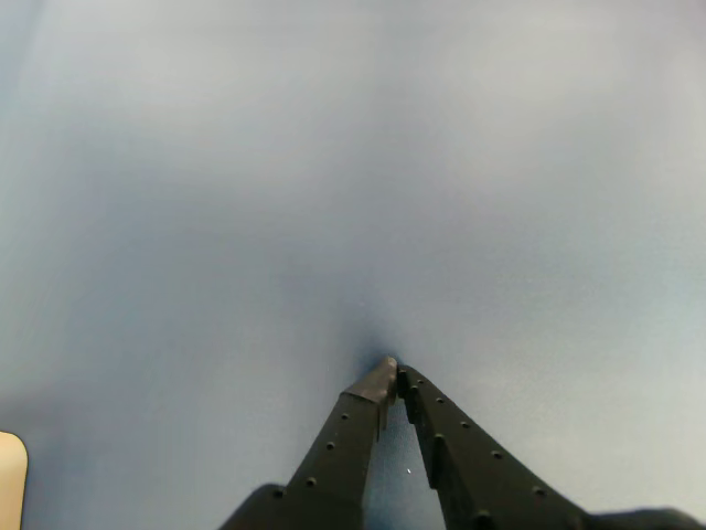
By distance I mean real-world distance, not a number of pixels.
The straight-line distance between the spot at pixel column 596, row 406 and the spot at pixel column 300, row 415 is 12.6 cm.
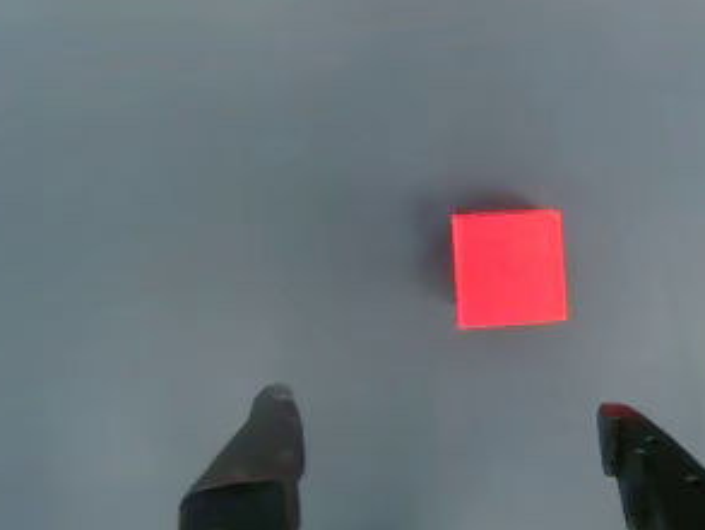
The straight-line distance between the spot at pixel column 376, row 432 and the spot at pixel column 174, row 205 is 9.0 cm.
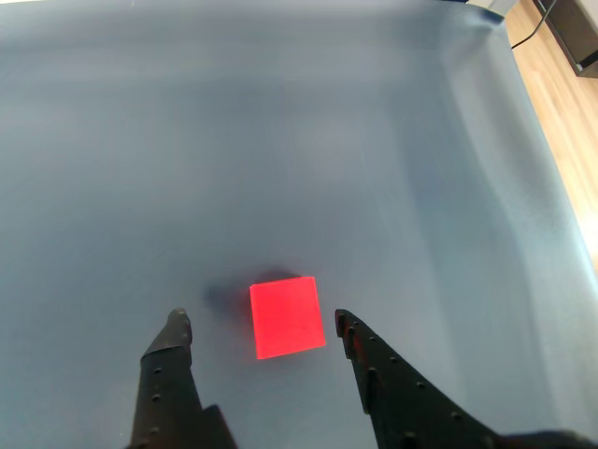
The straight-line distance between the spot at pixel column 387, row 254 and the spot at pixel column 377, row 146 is 9.3 cm.
